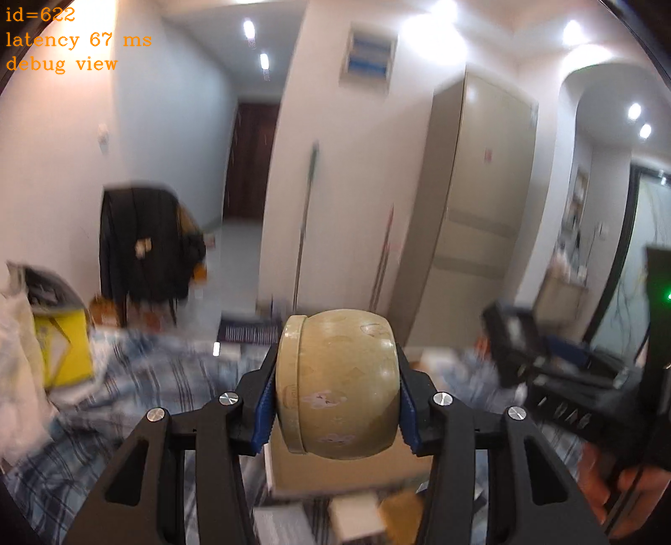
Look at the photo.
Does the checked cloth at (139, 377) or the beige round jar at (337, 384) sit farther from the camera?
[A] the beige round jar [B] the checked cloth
B
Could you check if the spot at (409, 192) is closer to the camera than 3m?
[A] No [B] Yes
B
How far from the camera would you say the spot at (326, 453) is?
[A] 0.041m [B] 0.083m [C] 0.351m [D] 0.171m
B
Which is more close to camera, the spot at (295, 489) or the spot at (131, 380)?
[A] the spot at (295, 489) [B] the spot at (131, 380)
A
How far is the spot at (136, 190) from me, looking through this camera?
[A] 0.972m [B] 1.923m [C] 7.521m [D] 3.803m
A
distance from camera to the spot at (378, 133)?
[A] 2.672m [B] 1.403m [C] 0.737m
B
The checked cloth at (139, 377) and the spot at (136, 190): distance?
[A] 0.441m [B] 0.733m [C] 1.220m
C
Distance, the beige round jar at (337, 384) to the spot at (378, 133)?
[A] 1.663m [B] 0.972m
A
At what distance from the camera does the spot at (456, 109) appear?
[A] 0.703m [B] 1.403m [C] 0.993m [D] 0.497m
C
